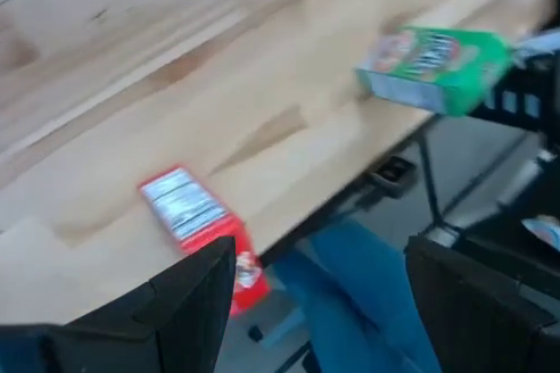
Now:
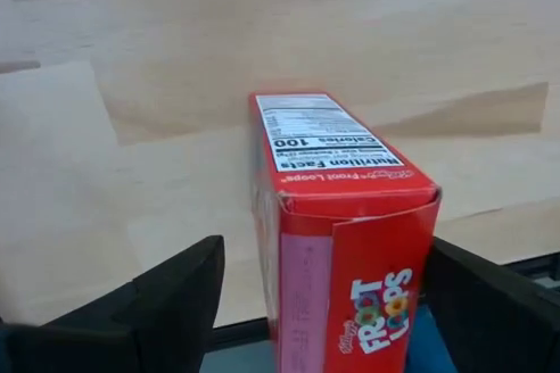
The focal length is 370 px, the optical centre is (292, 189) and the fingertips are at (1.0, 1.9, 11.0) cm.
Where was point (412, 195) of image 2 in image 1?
[233, 227]
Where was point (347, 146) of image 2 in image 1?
[202, 212]
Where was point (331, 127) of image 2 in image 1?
[192, 201]
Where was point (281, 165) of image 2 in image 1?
[179, 236]
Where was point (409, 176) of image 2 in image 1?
[230, 218]
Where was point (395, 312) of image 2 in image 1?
[249, 267]
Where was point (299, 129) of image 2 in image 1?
[178, 208]
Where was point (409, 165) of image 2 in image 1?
[229, 211]
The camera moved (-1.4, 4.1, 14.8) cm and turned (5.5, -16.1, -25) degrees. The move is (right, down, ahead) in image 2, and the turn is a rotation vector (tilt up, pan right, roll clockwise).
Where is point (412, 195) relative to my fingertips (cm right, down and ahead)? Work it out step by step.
In image 1: (233, 227)
Lens distortion: small
Corrected for the turn = (233, 227) rotated by (-5.5, 16.1, 25) degrees = (316, 256)
Shift in x = 316 − 412 = -96 px
Pixels from centre = 316 − 292 = 24 px
Depth = (focal length × move right − pixels from centre × move ahead) ÷ shift = (370 × (-1.4) − 24 × 14.8) ÷ (-96) = (-518 − 355.2) ÷ (-96) = -873.2 ÷ (-96) = 9.1 cm
Right of the camera = (x − centre x) × depth ÷ focal length = (412 − 292) × 9.1 ÷ 370 = 3.0 cm
Down from the camera = (y − centre y) × depth ÷ focal length = (195 − 189) × 9.1 ÷ 370 = 0.1 cm
Offset = (right, down, depth) − fingertips = (3.0, 0.1, 9.1) − (1.0, 1.9, 11.0) = (2.0, -1.8, -1.9) cm
Between the fingers? no
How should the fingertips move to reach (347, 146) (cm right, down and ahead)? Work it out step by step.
In image 1: (202, 212)
Lens distortion: small
Corrected for the turn = (202, 212) rotated by (-5.5, 16.1, 25) degrees = (296, 229)
Shift in y = 229 − 146 = 83 px
Pixels from centre = 229 − 189 = 40 px
Depth = (focal length × move down − pixels from centre × move ahead) ÷ shift = (370 × 4.1 − 40 × 14.8) ÷ 83 = (1517 − 592) ÷ 83 = 925 ÷ 83 = 11.1 cm
Right of the camera = (x − centre x) × depth ÷ focal length = (347 − 292) × 11.1 ÷ 370 = 1.6 cm
Down from the camera = (y − centre y) × depth ÷ focal length = (146 − 189) × 11.1 ÷ 370 = -1.3 cm
Offset = (right, down, depth) − fingertips = (1.6, -1.3, 11.1) − (1.0, 1.9, 11.0) = (0.6, -3.2, 0.1) cm
Between the fingers? no
